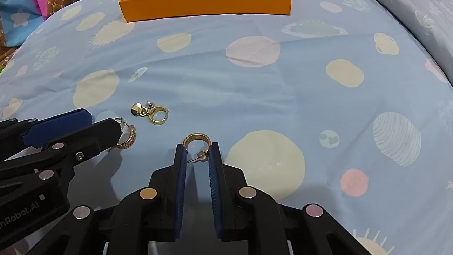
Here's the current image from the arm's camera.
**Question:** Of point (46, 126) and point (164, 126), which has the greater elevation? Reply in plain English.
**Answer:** The one that's higher is point (46, 126).

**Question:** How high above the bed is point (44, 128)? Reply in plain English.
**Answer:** Relative to the bed, the height of point (44, 128) is 3.0 cm.

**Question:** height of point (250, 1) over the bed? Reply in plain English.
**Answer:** Point (250, 1) is 1.6 cm above the bed.

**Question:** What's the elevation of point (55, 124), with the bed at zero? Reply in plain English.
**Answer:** Point (55, 124) is 2.6 cm above the bed.

